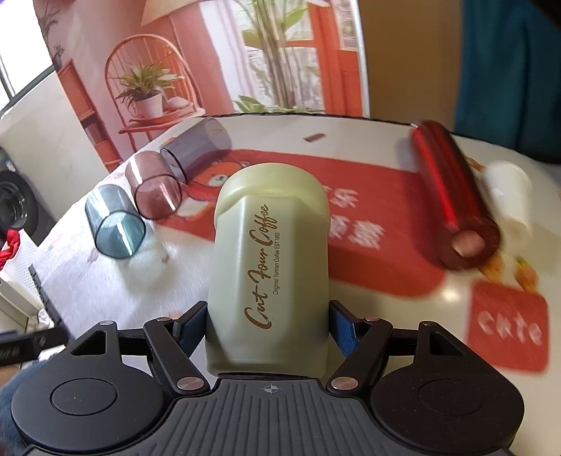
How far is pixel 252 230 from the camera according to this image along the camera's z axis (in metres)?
0.124

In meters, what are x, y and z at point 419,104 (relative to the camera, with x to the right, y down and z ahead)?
(0.294, -0.277, 0.392)

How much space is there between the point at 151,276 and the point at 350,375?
23.2 centimetres

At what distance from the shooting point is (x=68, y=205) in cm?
144.5

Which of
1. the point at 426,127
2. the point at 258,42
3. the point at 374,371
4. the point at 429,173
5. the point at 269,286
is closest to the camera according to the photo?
the point at 374,371

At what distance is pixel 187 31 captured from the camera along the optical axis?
0.509m

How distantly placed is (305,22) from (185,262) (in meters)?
0.586

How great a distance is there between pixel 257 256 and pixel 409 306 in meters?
0.126

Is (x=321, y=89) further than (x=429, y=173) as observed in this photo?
Yes

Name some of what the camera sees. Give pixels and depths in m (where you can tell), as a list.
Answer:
- red tumbler [452, 196]: 0.164 m
- grey glass [196, 147]
- white cup [508, 196]
- brown glass [154, 188]
- pale green coffee cup [270, 260]: 0.117 m

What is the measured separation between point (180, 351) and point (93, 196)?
0.293 meters

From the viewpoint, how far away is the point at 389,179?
26.7 cm

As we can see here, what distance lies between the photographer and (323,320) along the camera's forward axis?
0.384 ft

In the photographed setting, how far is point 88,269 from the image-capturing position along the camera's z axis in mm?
278

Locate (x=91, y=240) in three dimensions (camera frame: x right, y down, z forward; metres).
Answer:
(-0.261, -0.008, 0.319)

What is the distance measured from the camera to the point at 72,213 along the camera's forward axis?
401 millimetres

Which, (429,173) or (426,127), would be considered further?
(426,127)

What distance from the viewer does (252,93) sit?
2.077 feet
